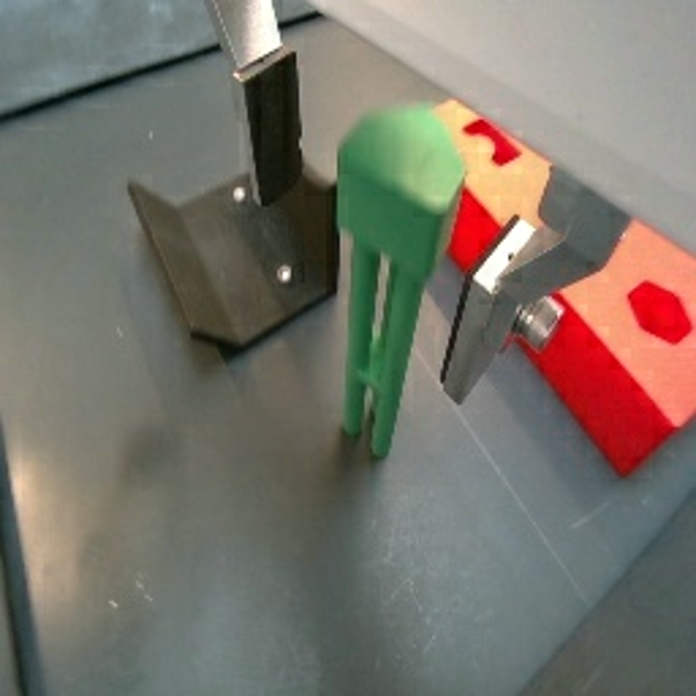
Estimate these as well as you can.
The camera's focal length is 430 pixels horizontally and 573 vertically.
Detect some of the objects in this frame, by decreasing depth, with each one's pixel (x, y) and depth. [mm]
- black metal bracket: [237, 267]; 307 mm
- red shape sorter block: [621, 357]; 229 mm
- green plastic peg: [401, 175]; 134 mm

